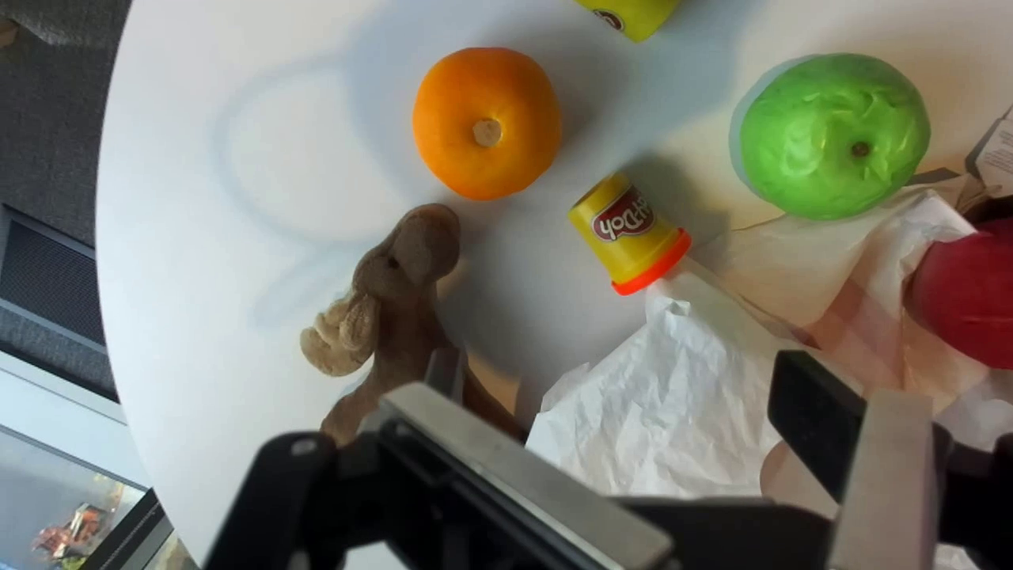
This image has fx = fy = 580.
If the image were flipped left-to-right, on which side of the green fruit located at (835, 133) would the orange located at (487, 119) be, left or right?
right

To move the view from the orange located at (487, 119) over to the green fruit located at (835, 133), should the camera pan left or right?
right

